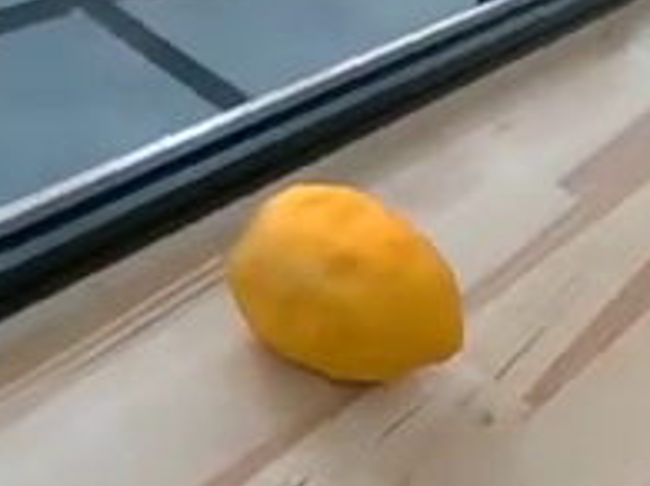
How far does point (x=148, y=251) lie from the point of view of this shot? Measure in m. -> The distance from the camera to point (x=148, y=251) is 0.392 m.
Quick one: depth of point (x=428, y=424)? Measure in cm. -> In this image, the depth of point (x=428, y=424) is roughly 34.7 cm.
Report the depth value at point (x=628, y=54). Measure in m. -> Point (x=628, y=54) is at a depth of 0.561 m.
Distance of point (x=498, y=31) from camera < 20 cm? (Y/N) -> N
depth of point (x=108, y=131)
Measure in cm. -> The distance from the camera to point (x=108, y=131) is 193.5 cm.
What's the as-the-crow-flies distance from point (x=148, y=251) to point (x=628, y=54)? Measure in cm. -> A string stretched from point (x=148, y=251) to point (x=628, y=54) would measure 29.5 cm.
